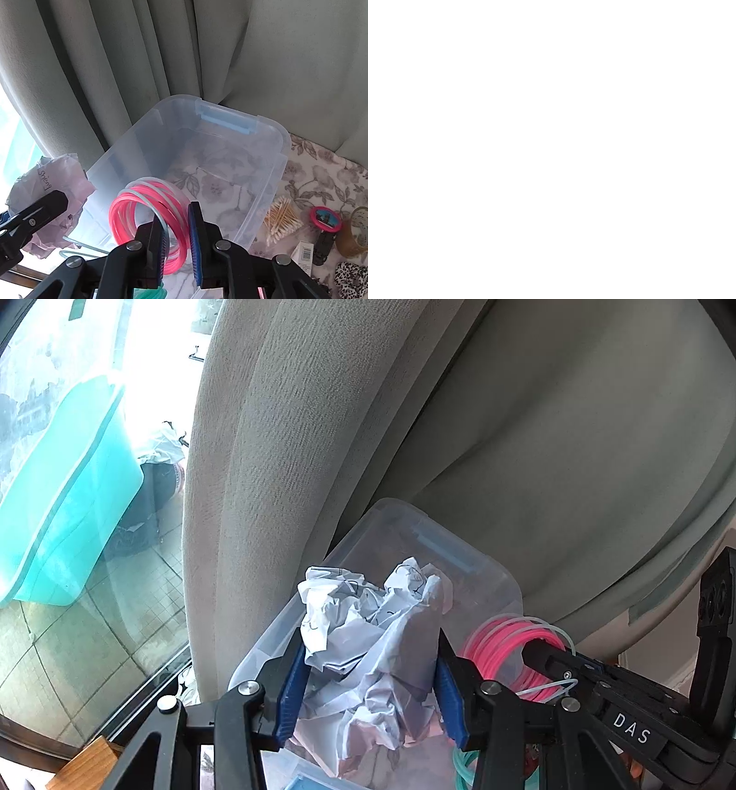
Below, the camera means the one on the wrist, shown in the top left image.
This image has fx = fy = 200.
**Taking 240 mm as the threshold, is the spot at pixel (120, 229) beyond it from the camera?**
No.

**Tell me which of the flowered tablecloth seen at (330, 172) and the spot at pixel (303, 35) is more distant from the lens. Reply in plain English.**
Between the flowered tablecloth seen at (330, 172) and the spot at pixel (303, 35), the more distant from the lens is the flowered tablecloth seen at (330, 172).

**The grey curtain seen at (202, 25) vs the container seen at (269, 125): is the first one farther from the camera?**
Yes.

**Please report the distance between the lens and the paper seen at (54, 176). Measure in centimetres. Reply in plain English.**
From where the picture was taken, the paper seen at (54, 176) is about 13.2 cm away.

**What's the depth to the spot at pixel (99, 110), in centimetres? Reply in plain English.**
In camera coordinates, the spot at pixel (99, 110) has a depth of 24.2 cm.

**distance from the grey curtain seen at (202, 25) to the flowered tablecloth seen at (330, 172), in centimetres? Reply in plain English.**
The straight-line distance between the grey curtain seen at (202, 25) and the flowered tablecloth seen at (330, 172) is 40.4 cm.

